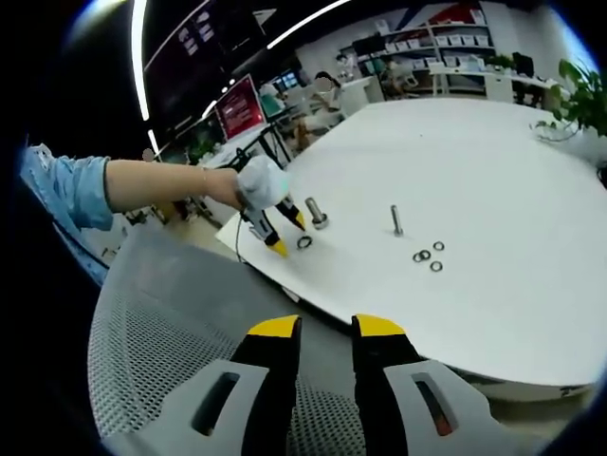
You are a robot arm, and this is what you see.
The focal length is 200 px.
Camera distance of point column 204, row 130?
12.2 ft.
What is the depth value of point column 338, row 130?
2.9 ft.
If you stretched a string from point column 423, row 83 straight to point column 204, row 130, how long would it be?
16.9 ft.
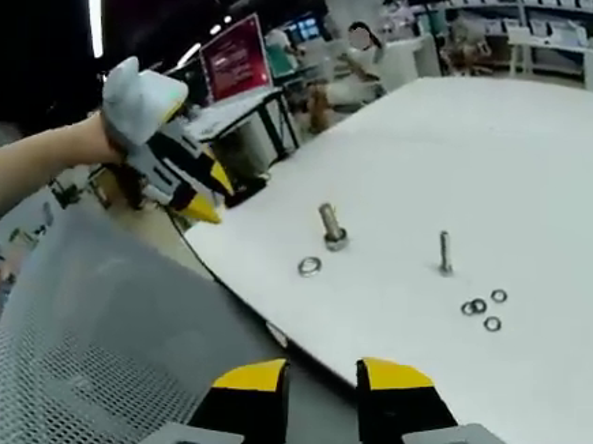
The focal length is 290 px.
Camera distance of point column 186, row 48?
13.3 ft.
What is the depth value of point column 352, row 401?
0.8 ft.
If you stretched a string from point column 284, row 67 straight to point column 428, row 217, how long would it be?
6.5 ft.
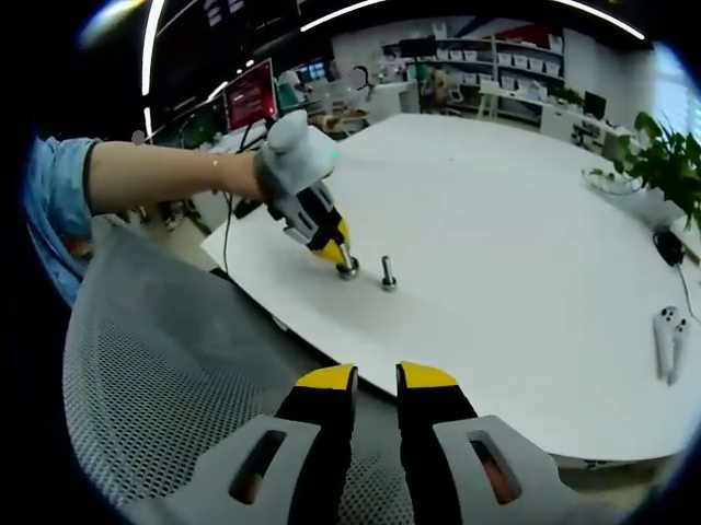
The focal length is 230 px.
Camera distance of point column 431, row 331?
0.9 ft.
What is the depth value of point column 482, row 253?
1.1 ft.
If you stretched a string from point column 555, row 304 straight to point column 312, row 241, how long would it be?
1.2 ft.
